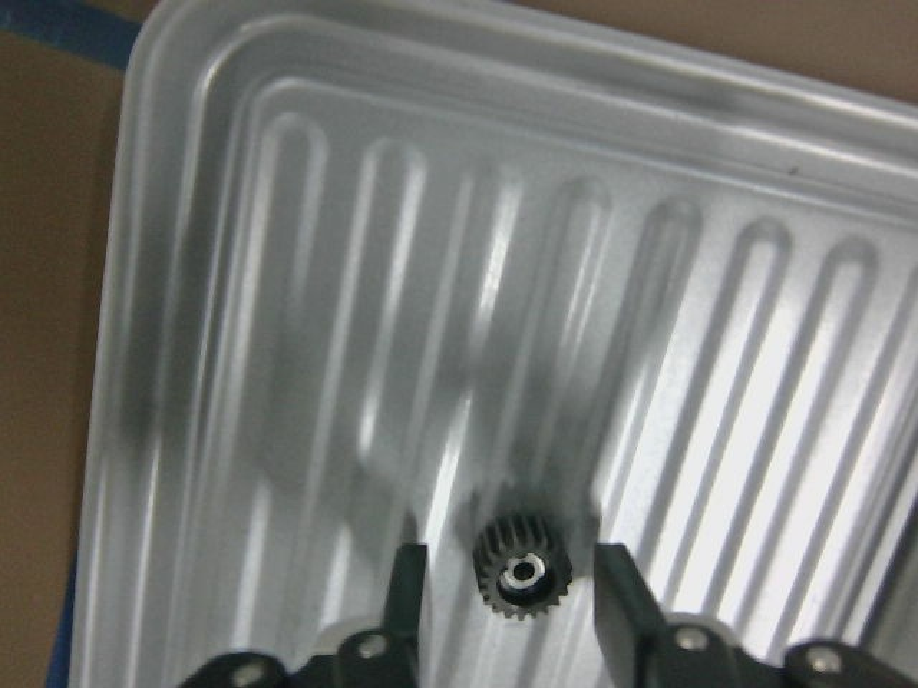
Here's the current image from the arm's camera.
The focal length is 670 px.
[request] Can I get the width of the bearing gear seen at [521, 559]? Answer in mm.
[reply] 20 mm
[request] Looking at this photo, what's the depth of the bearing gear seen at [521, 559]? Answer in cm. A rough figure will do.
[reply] 15 cm
